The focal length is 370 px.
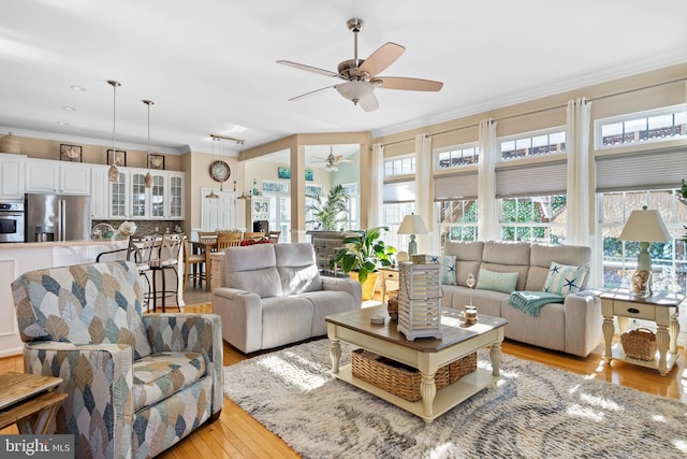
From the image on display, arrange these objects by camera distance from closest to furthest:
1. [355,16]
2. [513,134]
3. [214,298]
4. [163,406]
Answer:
[163,406], [355,16], [214,298], [513,134]

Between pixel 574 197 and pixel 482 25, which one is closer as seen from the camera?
pixel 482 25

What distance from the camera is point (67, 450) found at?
5.25 ft

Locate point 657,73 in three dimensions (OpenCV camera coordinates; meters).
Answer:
(3.22, -1.60, 3.79)

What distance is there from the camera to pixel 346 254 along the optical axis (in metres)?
5.81

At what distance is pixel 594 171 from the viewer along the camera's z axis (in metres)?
4.21

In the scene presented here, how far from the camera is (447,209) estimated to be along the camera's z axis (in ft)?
19.0

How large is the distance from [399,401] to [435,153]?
431 centimetres

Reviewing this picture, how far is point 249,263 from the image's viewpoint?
3852 millimetres

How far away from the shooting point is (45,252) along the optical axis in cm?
361

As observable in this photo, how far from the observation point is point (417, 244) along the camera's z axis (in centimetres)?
600

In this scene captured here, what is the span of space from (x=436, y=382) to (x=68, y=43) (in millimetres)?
4319

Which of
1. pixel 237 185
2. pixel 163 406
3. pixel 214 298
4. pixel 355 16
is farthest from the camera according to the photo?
pixel 237 185

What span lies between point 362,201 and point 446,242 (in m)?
2.05

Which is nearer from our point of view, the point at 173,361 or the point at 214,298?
the point at 173,361

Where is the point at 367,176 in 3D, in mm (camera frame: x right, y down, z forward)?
(437, -951, 6680)

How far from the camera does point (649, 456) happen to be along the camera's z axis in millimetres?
1911

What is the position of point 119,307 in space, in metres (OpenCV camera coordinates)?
(-1.33, 0.46, 2.19)

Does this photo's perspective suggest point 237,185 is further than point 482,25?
Yes

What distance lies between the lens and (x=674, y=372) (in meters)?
3.04

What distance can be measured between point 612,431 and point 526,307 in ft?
5.09

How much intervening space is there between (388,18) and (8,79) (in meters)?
4.47

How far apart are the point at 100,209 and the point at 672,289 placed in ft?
29.1
